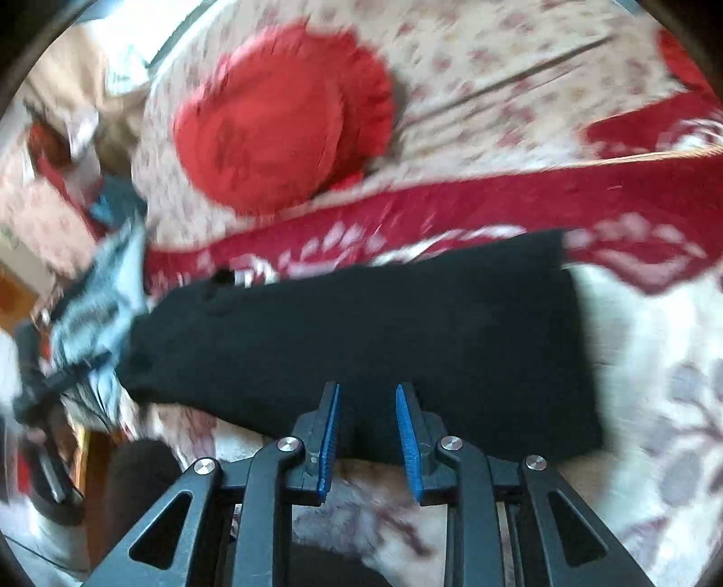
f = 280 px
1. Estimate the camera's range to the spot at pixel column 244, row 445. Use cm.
The spot at pixel column 244, row 445 appears at a camera distance of 19.1 centimeters.
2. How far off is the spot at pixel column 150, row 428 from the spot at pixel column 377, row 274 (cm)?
The segment joining the spot at pixel column 377, row 274 and the spot at pixel column 150, row 428 has a length of 36.6 centimeters.
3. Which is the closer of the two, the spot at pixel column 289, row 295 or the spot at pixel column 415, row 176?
Of the spot at pixel column 289, row 295 and the spot at pixel column 415, row 176, nearest the camera position is the spot at pixel column 289, row 295.
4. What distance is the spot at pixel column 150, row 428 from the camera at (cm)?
The spot at pixel column 150, row 428 appears at a camera distance of 28.0 centimeters.
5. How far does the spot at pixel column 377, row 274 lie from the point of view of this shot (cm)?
From the viewpoint of this photo, the spot at pixel column 377, row 274 is 17.1 centimeters away.
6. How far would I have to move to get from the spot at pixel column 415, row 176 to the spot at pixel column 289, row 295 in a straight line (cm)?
The estimated distance from the spot at pixel column 289, row 295 to the spot at pixel column 415, row 176 is 26.0 centimeters.
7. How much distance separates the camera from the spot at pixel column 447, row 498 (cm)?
The photo places the spot at pixel column 447, row 498 at a depth of 6.4 centimeters.
